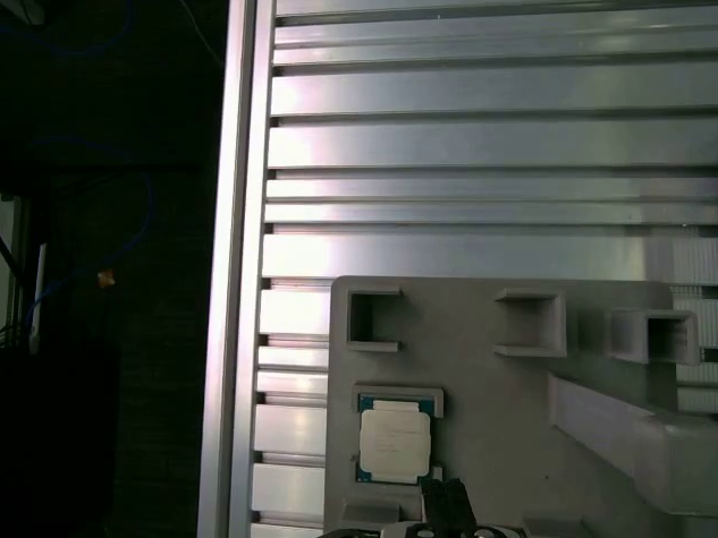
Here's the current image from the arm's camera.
Which one's nearer, the spot at pixel (87, 201) or the cpu seen at (393, 440)? -> The cpu seen at (393, 440), by the look of it.
Which is nearest the camera out of the spot at pixel (489, 406) and the spot at pixel (162, 205)? -> The spot at pixel (489, 406) is in front.
distance from camera to the spot at pixel (319, 66)? -> Approximately 32.7 cm.
the depth at the spot at pixel (487, 389)? -> It's about 28.4 cm away.
What is the distance between the camera and the spot at pixel (191, 246)? -> 118.2 cm from the camera.
Distance of the spot at pixel (449, 79) from the lens? -> It's about 31.3 cm away.
